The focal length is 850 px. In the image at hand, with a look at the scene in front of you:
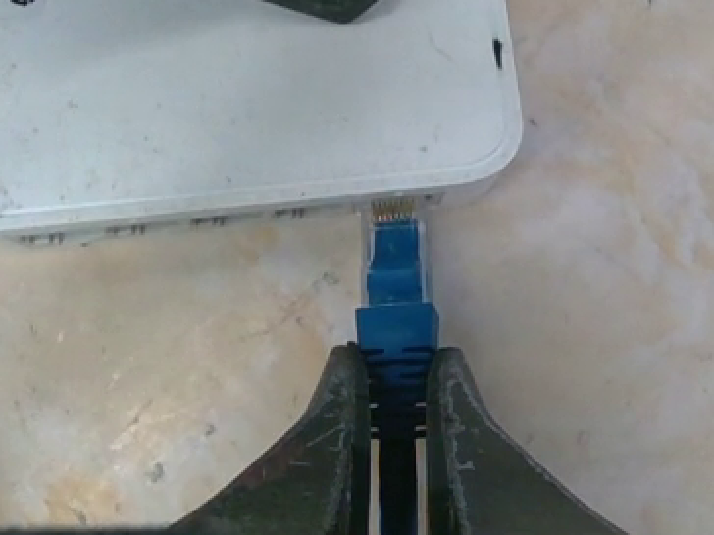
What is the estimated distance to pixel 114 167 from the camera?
14.4 cm

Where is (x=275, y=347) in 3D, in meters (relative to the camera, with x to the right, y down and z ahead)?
(-0.015, 0.015, 0.161)

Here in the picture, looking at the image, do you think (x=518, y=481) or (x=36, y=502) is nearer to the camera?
(x=518, y=481)

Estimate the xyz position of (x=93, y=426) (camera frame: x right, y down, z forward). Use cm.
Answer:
(-4.7, 2.9, 15.9)

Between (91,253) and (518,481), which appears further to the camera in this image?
(91,253)

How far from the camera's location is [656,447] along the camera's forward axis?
15.9cm

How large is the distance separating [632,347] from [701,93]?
0.055 m

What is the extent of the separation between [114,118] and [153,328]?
4.0 centimetres

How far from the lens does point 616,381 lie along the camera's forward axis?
0.160 m

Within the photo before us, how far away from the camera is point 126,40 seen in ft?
0.479

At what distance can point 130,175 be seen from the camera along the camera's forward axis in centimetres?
14.4

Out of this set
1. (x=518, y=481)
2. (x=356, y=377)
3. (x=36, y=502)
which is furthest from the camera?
(x=36, y=502)

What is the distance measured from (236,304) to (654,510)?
8.8 centimetres

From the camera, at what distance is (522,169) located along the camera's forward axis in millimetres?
166

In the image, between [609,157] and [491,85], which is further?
[609,157]

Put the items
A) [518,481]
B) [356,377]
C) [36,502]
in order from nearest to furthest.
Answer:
[518,481] → [356,377] → [36,502]

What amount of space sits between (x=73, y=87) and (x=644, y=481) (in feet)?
0.409

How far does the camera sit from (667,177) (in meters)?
0.166

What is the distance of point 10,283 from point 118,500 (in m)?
0.045

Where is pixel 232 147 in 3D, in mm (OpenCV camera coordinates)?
(-20, -20, 144)

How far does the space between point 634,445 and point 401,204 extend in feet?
0.211

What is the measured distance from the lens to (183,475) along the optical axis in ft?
0.517

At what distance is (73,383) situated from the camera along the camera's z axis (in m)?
0.159
